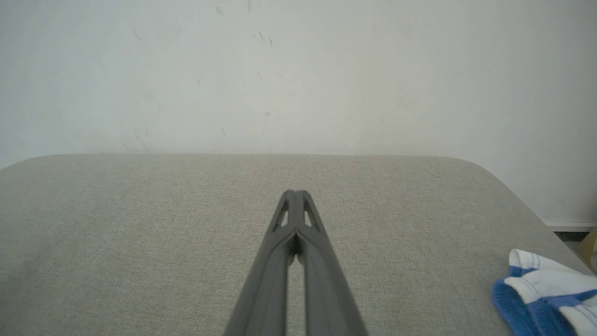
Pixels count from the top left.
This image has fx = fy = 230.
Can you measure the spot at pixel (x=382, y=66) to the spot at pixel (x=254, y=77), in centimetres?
Approximately 27.1 cm.
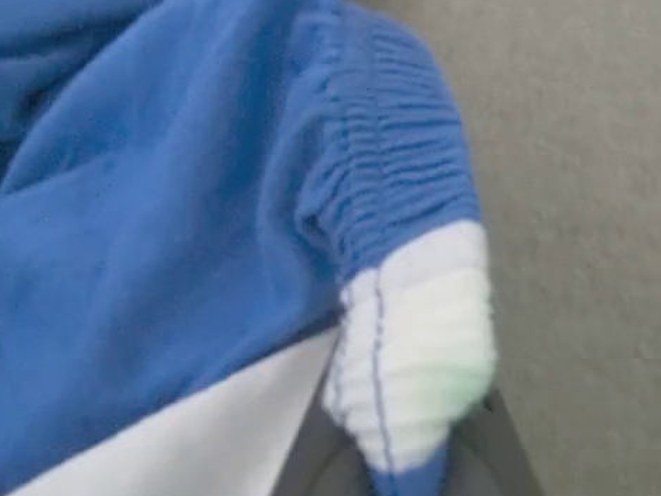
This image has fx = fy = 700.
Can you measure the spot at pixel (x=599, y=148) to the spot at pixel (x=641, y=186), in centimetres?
Approximately 1.9 cm.
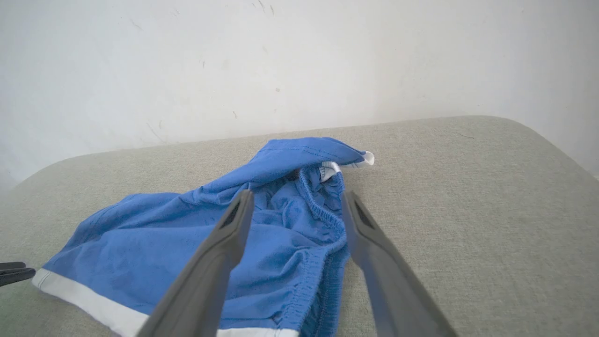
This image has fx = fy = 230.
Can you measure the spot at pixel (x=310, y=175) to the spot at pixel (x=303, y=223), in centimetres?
Approximately 5.5 cm.
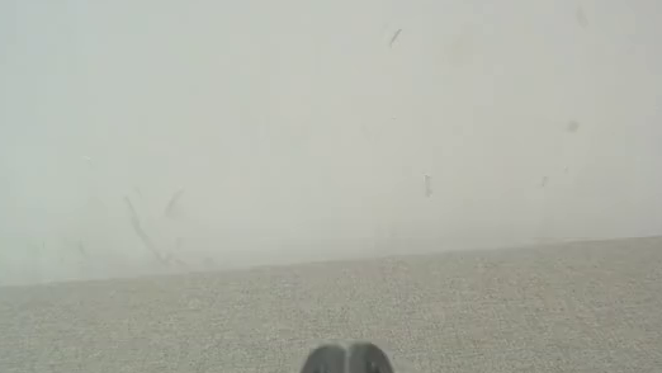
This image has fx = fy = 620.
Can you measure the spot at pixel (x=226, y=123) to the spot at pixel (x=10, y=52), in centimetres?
Approximately 17.0 cm.
